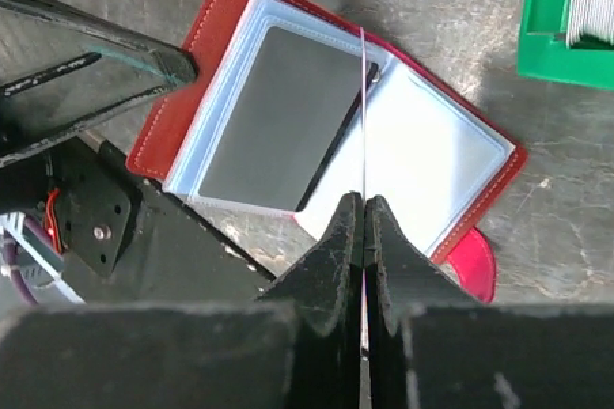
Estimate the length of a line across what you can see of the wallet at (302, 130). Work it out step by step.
Actual span ~ 13.3 cm
Edges: (200, 75), (474, 222)
Span in pixels = sqrt((474 - 200)**2 + (222 - 75)**2) = 311 px
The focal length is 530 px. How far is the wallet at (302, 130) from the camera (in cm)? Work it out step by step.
Depth = focal length * actual span / span in pixels = 530 * 13.3 / 311 = 22.7 cm
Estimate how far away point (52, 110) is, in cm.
20.6
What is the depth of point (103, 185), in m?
0.347
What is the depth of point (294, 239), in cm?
29.0
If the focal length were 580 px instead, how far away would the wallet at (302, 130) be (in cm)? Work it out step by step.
Depth = focal length * actual span / span in pixels = 580 * 13.3 / 311 = 24.8 cm
